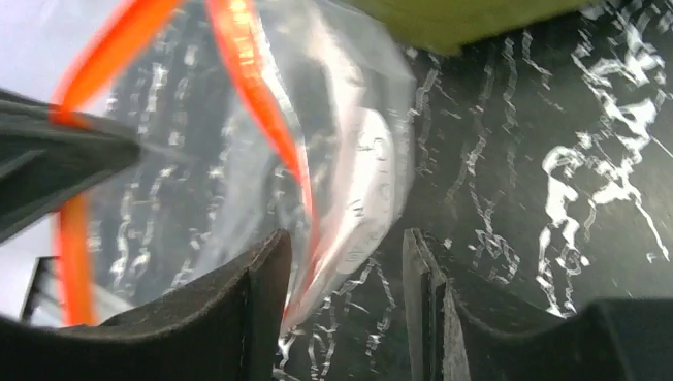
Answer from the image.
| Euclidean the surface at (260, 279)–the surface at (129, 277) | 46.1 cm. |
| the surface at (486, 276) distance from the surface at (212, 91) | 34.9 cm. |
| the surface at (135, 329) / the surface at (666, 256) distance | 28.0 cm. |
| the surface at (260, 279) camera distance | 11.2 cm. |
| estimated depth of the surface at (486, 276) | 29.7 cm. |
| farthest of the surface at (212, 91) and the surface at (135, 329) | The surface at (212, 91). |
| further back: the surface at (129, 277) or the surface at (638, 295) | The surface at (129, 277). |
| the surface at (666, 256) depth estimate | 24.2 cm. |
